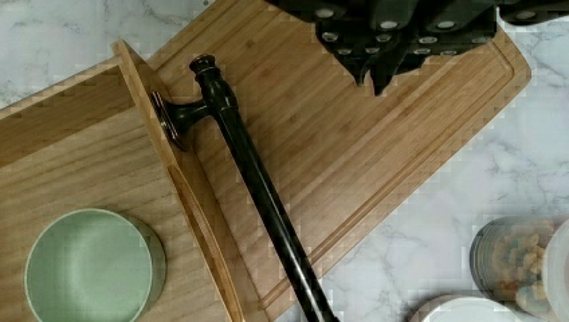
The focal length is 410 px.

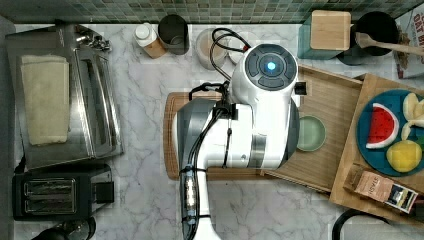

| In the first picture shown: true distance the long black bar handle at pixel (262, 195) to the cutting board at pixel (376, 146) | 144 mm |
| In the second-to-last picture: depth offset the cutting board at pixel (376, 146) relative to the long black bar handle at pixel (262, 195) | 79 mm |
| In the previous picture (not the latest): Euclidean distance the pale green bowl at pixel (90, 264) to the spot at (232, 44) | 266 mm |
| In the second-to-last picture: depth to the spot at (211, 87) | 365 mm |
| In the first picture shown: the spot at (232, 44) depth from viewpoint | 452 mm |
